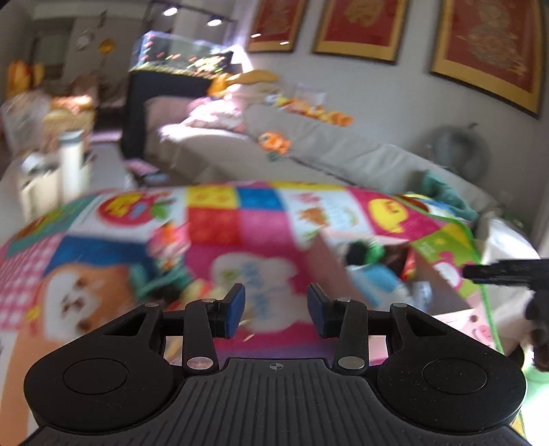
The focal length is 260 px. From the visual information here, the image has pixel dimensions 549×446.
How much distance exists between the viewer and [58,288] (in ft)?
0.694

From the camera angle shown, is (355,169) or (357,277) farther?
(355,169)

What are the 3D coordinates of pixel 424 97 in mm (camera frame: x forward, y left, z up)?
(1133, -836, 725)

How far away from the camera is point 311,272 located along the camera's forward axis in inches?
14.84

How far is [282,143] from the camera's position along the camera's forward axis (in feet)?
5.092

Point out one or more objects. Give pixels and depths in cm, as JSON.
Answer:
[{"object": "long grey sofa", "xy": [309, 151], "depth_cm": 147.4}, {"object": "bright patchwork play mat", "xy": [220, 220], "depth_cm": 43.6}]

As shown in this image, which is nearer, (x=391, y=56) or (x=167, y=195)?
(x=167, y=195)

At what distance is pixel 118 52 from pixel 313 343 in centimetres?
525.7

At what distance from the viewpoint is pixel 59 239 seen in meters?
0.278

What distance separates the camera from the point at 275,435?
38 millimetres

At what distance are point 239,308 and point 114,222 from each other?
342 mm

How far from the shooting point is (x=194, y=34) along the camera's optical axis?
244.4cm

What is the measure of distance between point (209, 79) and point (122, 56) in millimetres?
3018

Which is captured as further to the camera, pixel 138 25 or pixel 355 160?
pixel 138 25

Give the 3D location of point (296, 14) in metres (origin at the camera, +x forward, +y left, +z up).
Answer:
(1.609, -0.175, 1.777)

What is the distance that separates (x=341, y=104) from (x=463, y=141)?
0.841 m

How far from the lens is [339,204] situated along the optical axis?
1.906ft

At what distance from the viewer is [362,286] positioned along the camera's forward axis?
1.010ft
